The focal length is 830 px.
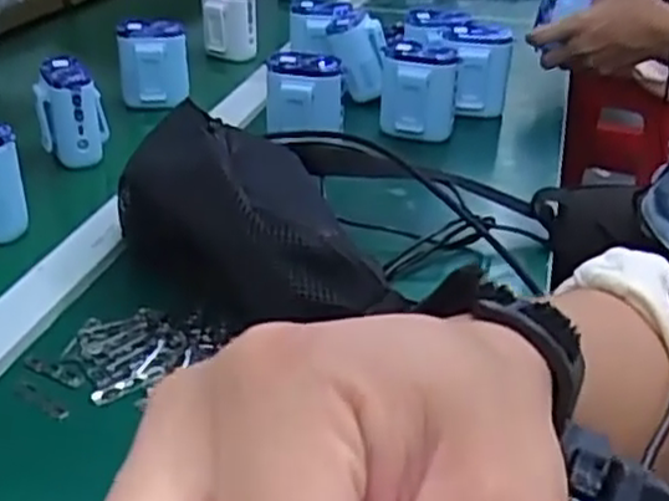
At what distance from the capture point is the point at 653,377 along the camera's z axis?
31.5cm

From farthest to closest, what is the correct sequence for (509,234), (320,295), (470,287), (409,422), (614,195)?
(614,195)
(509,234)
(320,295)
(470,287)
(409,422)

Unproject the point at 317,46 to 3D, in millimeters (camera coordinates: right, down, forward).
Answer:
(-18, -220, 890)

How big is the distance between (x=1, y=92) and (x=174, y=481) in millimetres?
1047

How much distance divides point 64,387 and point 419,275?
25.2 centimetres

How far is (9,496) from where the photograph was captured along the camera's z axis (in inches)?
15.54

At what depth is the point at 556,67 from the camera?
867mm

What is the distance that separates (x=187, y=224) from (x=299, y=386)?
0.350m

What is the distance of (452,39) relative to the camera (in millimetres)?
791

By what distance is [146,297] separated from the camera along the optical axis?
0.535 m

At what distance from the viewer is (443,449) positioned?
0.143 metres

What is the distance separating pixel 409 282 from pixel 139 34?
0.421 m

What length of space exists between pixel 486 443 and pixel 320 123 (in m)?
0.610

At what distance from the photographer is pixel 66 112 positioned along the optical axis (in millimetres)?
702

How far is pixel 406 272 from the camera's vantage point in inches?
22.86

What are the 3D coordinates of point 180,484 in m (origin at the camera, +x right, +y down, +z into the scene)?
(-0.026, 0.039, 0.138)

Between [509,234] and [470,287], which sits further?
[509,234]

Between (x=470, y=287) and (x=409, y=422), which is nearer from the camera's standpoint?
(x=409, y=422)

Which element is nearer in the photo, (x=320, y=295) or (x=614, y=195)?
(x=320, y=295)

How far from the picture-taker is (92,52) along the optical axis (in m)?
1.235

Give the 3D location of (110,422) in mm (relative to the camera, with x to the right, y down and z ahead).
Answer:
(-120, 92, 439)

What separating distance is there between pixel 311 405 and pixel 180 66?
0.755m

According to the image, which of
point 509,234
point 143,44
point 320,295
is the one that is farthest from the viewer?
point 143,44
